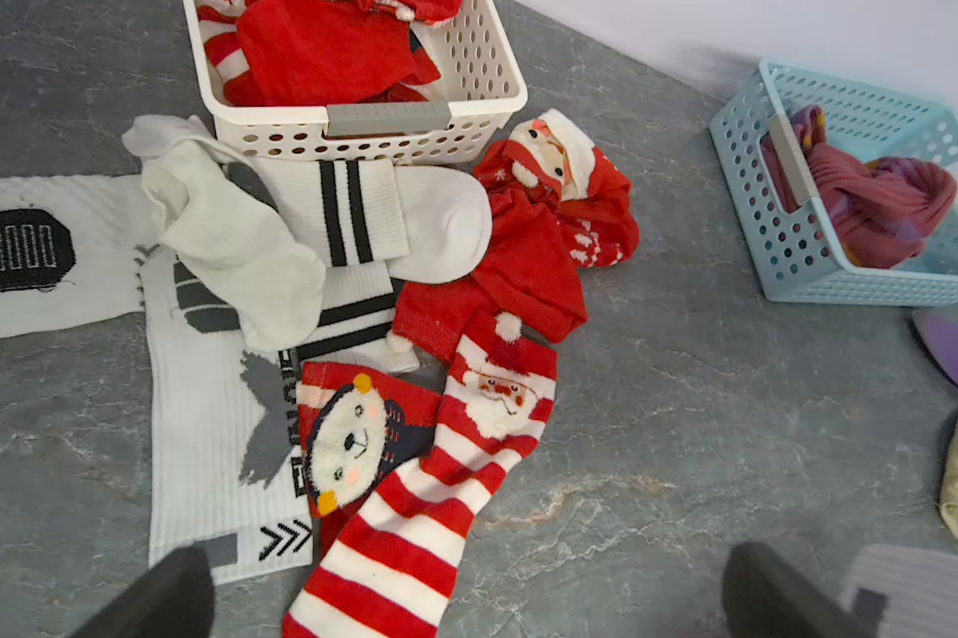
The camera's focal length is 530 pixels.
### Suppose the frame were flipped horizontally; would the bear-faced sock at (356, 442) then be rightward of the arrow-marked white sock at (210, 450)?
no

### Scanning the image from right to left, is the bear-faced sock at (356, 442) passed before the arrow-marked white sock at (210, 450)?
yes

